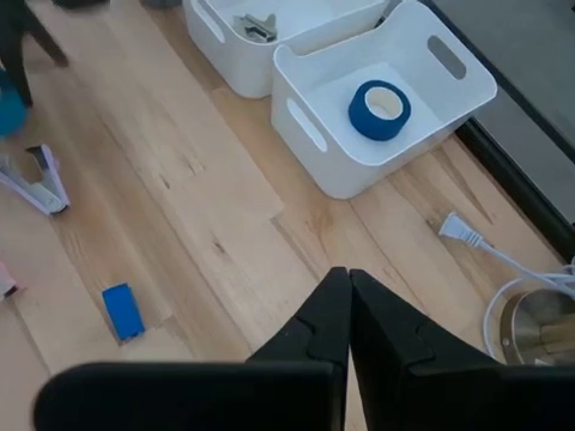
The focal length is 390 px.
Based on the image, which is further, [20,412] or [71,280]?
[71,280]

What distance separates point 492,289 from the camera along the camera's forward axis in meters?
0.369

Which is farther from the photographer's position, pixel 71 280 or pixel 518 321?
pixel 518 321

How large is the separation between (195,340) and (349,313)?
0.835 ft

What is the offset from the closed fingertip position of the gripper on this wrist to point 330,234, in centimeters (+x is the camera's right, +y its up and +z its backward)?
(2.2, 0.2, -25.4)

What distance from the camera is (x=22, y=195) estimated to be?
313 millimetres

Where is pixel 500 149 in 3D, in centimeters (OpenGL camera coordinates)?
(23.7, 7.4, -41.8)

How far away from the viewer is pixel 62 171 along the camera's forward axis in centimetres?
34.1

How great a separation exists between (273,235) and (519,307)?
0.778 feet

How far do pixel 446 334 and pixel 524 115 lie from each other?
1986 millimetres

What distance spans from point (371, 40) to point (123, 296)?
34.5cm

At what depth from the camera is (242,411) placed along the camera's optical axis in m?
0.035

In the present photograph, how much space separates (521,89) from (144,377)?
214.9cm

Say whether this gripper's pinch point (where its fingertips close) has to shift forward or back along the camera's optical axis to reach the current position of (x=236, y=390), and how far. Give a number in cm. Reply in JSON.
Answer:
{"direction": "back", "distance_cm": 7.3}

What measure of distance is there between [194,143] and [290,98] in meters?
0.104

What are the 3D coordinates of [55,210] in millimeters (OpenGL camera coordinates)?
(-182, 4, -318)

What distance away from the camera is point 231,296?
324mm

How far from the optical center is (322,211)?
1.215ft

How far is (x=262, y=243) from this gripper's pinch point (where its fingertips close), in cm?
24.2

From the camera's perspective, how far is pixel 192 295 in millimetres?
319

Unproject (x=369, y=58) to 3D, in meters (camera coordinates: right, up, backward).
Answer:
(0.093, 0.178, -0.436)

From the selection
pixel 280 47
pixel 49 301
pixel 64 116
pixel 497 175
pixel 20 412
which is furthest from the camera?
pixel 497 175

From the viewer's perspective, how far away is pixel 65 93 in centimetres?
37.2

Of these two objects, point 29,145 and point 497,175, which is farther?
point 497,175

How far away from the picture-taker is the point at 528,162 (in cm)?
157.4

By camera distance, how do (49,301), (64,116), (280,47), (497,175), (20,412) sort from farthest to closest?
(497,175)
(64,116)
(280,47)
(49,301)
(20,412)

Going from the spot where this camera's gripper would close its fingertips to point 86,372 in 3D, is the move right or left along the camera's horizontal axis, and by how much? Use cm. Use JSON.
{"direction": "left", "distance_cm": 3.6}
